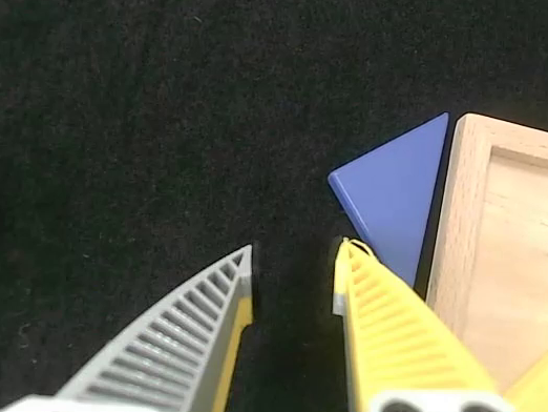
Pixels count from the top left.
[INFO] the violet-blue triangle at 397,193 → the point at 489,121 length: 4.5 centimeters
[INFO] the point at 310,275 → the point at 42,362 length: 8.3 centimeters
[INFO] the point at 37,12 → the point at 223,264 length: 11.5 centimeters
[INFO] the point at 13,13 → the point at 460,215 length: 16.7 centimeters
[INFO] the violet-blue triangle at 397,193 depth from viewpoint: 15.4 centimeters
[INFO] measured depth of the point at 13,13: 16.4 centimeters
